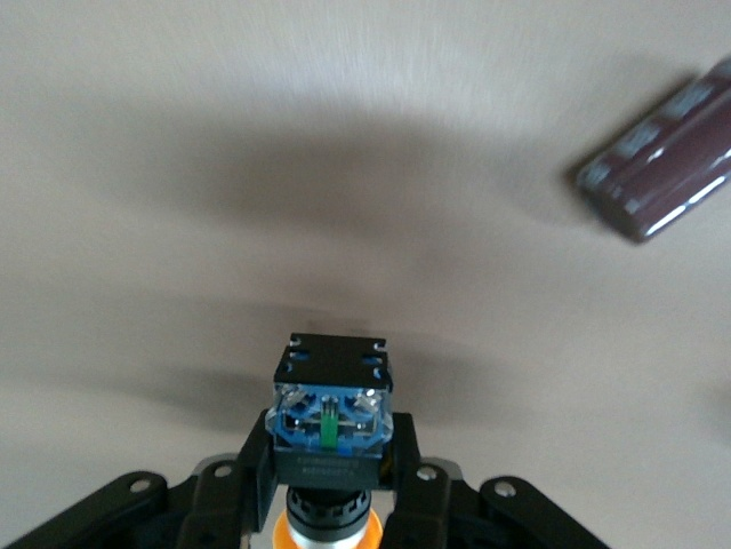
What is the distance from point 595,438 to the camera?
18.5 cm

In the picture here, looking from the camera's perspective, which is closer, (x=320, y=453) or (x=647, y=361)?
(x=320, y=453)

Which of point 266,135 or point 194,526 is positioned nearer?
point 194,526

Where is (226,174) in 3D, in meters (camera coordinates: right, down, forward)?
(-0.047, -0.034, 0.147)

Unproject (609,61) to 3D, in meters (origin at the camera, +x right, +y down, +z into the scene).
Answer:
(0.075, -0.067, 0.136)

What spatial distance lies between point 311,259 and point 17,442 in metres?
0.15

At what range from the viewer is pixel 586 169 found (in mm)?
134

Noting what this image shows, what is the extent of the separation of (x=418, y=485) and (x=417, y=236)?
0.262ft

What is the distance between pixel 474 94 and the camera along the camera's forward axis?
0.14 meters

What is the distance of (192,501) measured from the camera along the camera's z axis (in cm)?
10.7

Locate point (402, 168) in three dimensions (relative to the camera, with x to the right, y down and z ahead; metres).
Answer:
(0.011, -0.036, 0.147)

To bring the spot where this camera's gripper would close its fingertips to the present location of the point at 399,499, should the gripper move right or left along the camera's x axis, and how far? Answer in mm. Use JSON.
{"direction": "right", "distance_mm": 18}

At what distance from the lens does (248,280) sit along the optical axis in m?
0.16

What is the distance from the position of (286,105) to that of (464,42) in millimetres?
58

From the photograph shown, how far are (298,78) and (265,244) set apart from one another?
0.06m

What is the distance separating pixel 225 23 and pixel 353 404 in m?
0.12

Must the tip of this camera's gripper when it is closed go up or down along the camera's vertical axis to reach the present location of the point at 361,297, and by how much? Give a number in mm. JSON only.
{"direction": "up", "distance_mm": 52}

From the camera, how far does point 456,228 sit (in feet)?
0.51

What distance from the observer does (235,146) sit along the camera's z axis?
14.4cm

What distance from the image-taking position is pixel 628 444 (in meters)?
0.19

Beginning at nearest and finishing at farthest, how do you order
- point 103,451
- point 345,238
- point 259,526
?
point 259,526 → point 345,238 → point 103,451

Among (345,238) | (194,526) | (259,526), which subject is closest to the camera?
(194,526)

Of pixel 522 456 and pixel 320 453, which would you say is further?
pixel 522 456

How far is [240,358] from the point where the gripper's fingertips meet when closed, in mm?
48

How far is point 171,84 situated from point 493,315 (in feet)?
0.44

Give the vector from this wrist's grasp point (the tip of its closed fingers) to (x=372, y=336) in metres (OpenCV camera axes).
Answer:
(0.013, -0.037, 0.004)

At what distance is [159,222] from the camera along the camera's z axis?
6.00 inches
